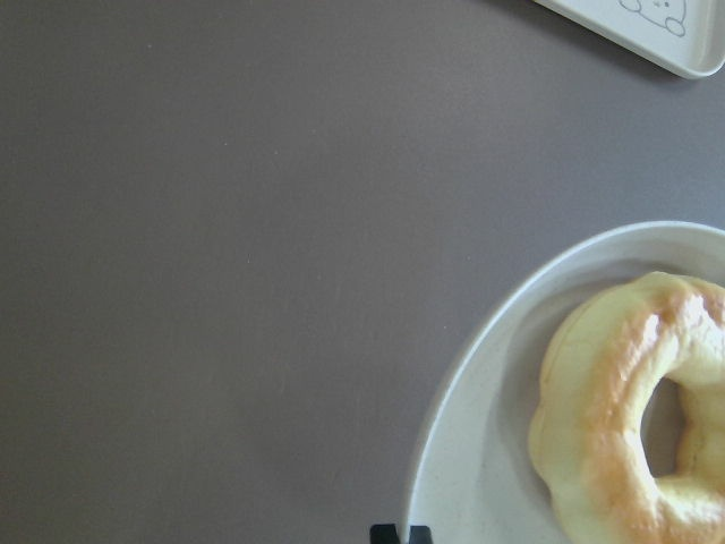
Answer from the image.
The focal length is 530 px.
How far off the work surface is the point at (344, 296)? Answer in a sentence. Its height is 0.0 cm.
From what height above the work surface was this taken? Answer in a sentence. The camera is at 27.6 cm.
